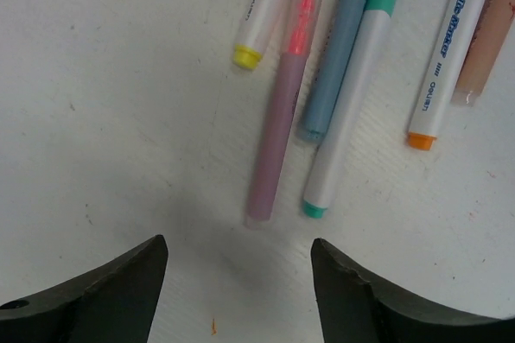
<question>left/right distance from the fingertips to the blue pen located at (318, 111)
(in inches)</question>
<answer>1.4 inches to the right</answer>
<question>Quick one: lateral offset from the jaws to the white marker located at (462, 14) (inches)?</question>
<answer>3.6 inches to the right</answer>
<question>How far in front of the tool tip does the white marker located at (462, 14) sit along the tool axis, ignoring sideways offset (inches)?</question>
<answer>2.6 inches</answer>
<question>Determine if the end effector, advanced 1.1 inches along its pointing direction, would still be short of the blue pen located at (318, 111).</question>
<answer>yep</answer>
<question>How far must the jaws travel forward to reach the level of the pink pen located at (305, 20) (inches)?</question>
<answer>2.7 inches</answer>
